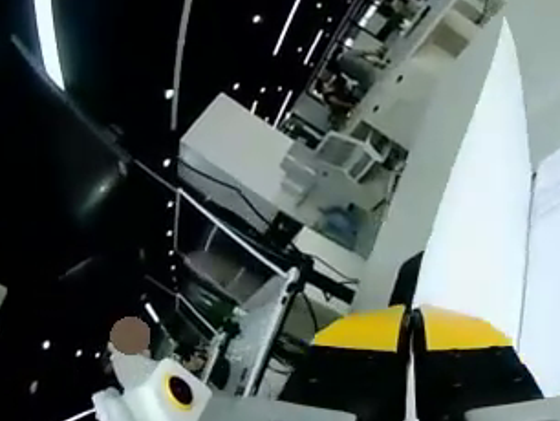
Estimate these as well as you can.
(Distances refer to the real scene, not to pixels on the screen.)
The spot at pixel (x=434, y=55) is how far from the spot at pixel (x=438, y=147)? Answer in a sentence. From the spot at pixel (x=438, y=147) to the spot at pixel (x=434, y=55) it is 2.23 meters.
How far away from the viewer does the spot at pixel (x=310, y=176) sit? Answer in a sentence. The spot at pixel (x=310, y=176) lies at roughly 4.01 meters from the camera.
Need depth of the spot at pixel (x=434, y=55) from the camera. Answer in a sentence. From the lens, the spot at pixel (x=434, y=55) is about 2.53 meters away.
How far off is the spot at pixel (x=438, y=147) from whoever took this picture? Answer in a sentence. The depth at the spot at pixel (x=438, y=147) is 0.72 meters.
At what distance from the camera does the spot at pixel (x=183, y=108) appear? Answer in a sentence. Looking through the camera, the spot at pixel (x=183, y=108) is about 4.81 meters away.
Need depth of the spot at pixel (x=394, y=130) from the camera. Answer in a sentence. From the viewpoint of this photo, the spot at pixel (x=394, y=130) is 2.93 meters away.
